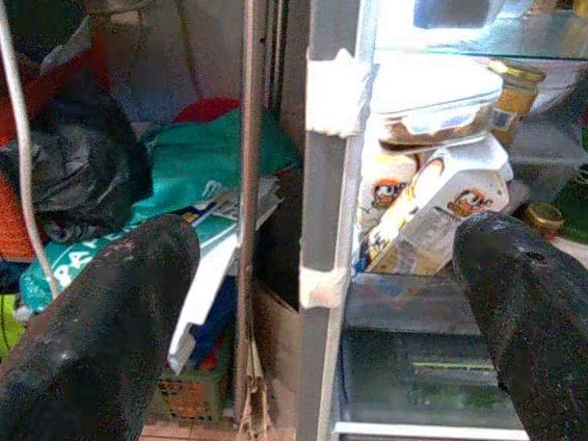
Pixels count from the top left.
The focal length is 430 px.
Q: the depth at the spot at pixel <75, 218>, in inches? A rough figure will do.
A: Approximately 21 inches.
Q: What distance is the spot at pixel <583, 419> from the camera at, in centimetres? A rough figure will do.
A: Approximately 6 centimetres.
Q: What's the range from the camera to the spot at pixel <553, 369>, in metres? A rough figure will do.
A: Approximately 0.06 metres.
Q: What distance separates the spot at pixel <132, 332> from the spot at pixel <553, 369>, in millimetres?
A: Approximately 66 millimetres.
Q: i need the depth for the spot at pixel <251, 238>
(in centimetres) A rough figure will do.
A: Approximately 53 centimetres.
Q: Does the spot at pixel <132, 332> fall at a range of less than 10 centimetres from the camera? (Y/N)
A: Y.
